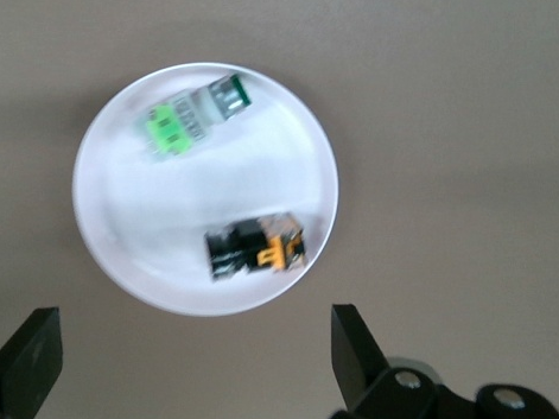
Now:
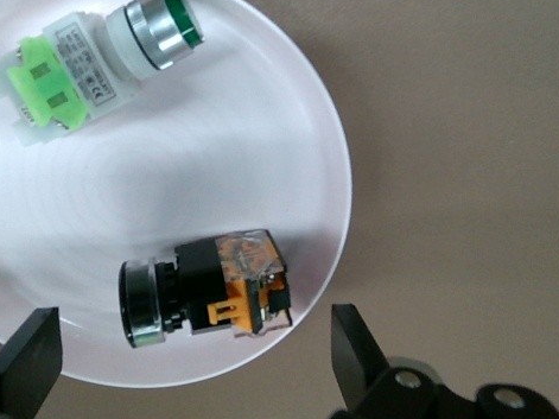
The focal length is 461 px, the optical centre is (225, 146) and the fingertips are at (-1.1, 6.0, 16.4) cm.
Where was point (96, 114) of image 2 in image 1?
[194, 146]
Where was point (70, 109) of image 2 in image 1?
[180, 143]
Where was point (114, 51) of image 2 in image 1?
[205, 111]
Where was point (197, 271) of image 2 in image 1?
[249, 235]
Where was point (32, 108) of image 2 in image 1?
[158, 143]
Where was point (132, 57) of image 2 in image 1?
[214, 114]
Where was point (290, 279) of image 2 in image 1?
[304, 237]
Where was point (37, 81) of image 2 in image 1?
[161, 128]
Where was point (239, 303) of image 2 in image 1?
[275, 250]
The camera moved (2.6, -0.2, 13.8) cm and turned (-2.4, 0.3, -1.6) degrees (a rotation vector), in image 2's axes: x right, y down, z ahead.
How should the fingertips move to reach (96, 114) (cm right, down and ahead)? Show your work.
Same point in image 1: (194, 146)
Lens distortion: small
Without the rotation = (194, 146) rotated by (2.4, -0.3, 1.6) degrees = (192, 126)
Disparity in x = 192 - 96 = 96 px
Pixels from centre = 192 - 225 = -33 px
Depth = (focal length * move right - pixels from centre * move ahead) / disparity = (461 * 2.6 - (-33) * 13.8) / 96 = (1198.6 - (-455.4)) / 96 = 1654 / 96 = 17.2 cm
Right of the camera = (x - centre x) * depth / focal length = (96 - 225) * 17.2 / 461 = -4.8 cm
Down from the camera = (y - centre y) * depth / focal length = (114 - 146) * 17.2 / 461 = -1.2 cm
From the fingertips = (right, down, depth) - fingertips = (-4.8, -1.2, 17.2) - (-1.1, 6.0, 16.4) = (-3.7, -7.2, 0.8) cm
Would closing now pinch that exact spot? no
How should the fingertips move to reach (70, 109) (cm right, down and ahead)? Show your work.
Same point in image 1: (180, 143)
Lens distortion: small
Without the rotation = (180, 143) rotated by (2.4, -0.3, 1.6) degrees = (178, 122)
Disparity in x = 178 - 70 = 108 px
Pixels from centre = 178 - 225 = -47 px
Depth = (focal length * move right - pixels from centre * move ahead) / disparity = (461 * 2.6 - (-47) * 13.8) / 108 = (1198.6 - (-648.6)) / 108 = 1847.2 / 108 = 17.1 cm
Right of the camera = (x - centre x) * depth / focal length = (70 - 225) * 17.1 / 461 = -5.7 cm
Down from the camera = (y - centre y) * depth / focal length = (109 - 146) * 17.1 / 461 = -1.4 cm
From the fingertips = (right, down, depth) - fingertips = (-5.7, -1.4, 17.1) - (-1.1, 6.0, 16.4) = (-4.6, -7.4, 0.7) cm
Would closing now pinch that exact spot? no
